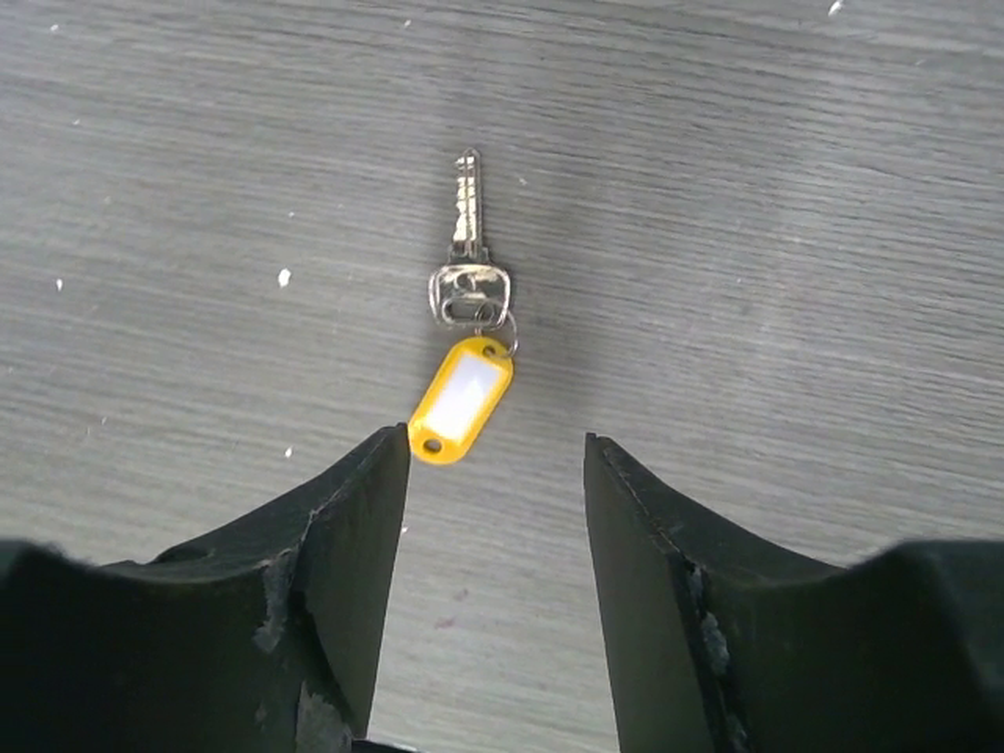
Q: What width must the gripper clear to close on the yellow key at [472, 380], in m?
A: 0.021m
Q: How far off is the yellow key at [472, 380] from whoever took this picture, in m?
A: 0.195m
